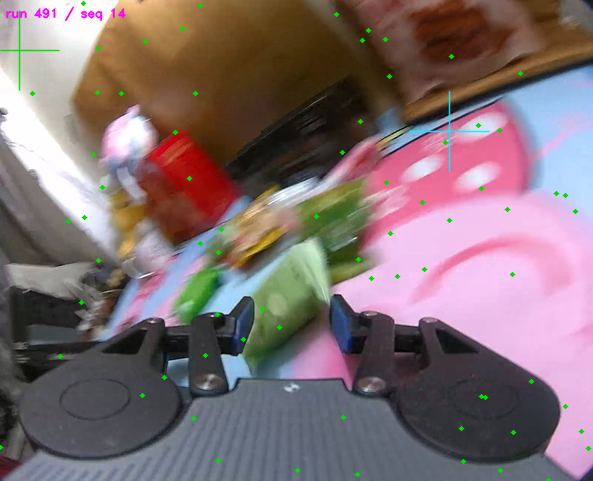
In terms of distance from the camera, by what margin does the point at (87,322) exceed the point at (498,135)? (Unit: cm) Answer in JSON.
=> {"result_cm": 57.2}
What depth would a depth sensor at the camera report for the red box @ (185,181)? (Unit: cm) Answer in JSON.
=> {"result_cm": 50.2}
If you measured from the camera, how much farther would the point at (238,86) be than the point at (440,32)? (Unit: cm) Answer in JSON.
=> {"result_cm": 22.6}
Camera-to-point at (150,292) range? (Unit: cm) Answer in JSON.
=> {"result_cm": 52.2}
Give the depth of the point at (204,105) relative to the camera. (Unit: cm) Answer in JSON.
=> {"result_cm": 48.1}
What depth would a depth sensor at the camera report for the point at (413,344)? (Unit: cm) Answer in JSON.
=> {"result_cm": 8.6}
